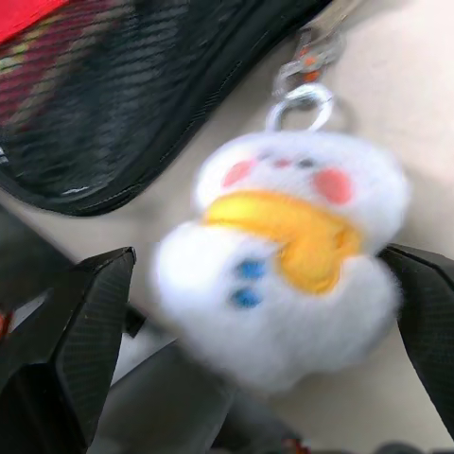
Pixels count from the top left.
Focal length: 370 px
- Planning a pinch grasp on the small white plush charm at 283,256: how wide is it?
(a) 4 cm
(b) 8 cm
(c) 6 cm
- (c) 6 cm
